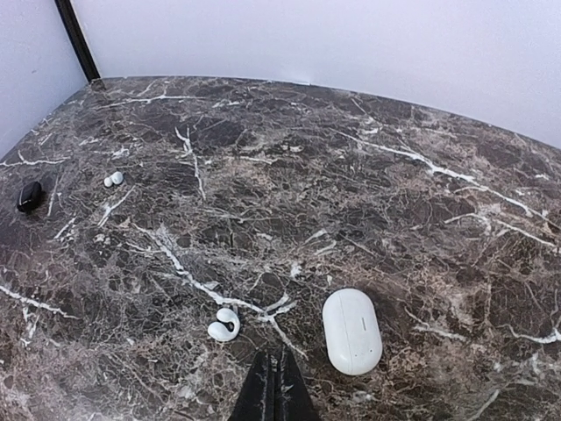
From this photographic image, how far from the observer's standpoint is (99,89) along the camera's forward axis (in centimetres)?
60.7

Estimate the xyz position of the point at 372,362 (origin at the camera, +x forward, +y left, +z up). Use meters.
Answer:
(0.181, -0.069, -0.104)

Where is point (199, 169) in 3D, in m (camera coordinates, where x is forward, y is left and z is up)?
(0.357, 0.089, 0.051)

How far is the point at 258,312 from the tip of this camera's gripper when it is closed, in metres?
0.15

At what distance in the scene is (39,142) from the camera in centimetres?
49.3

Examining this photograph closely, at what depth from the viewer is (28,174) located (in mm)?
418

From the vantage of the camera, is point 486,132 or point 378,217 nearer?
point 378,217

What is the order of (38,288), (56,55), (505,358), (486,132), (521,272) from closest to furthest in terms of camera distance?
(505,358) → (521,272) → (38,288) → (486,132) → (56,55)

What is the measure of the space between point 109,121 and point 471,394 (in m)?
0.63

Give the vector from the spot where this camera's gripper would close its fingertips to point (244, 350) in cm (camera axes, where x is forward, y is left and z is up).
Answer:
(12.2, 2.1, -5.6)

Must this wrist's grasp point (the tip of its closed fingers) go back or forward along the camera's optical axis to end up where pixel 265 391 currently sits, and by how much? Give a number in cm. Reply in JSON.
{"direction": "back", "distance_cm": 2.3}

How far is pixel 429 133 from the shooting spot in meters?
0.36

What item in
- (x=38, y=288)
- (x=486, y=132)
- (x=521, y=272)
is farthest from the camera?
(x=486, y=132)

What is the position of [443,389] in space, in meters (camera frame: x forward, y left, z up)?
(0.173, -0.129, -0.134)

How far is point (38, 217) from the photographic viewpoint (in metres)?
0.34

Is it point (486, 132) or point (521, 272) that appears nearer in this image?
point (521, 272)

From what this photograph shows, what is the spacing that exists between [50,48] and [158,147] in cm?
56.7

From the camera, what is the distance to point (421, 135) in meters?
0.36

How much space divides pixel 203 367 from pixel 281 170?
8.72 inches

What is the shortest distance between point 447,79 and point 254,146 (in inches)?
12.52

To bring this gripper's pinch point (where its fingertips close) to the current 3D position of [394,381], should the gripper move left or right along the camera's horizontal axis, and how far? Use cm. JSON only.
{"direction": "right", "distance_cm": 9.1}

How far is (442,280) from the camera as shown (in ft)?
0.76

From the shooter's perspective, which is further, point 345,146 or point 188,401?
point 345,146

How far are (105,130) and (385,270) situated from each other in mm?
488

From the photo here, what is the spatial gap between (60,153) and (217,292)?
0.42 meters

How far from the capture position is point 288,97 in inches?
17.57

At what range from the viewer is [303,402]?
63mm
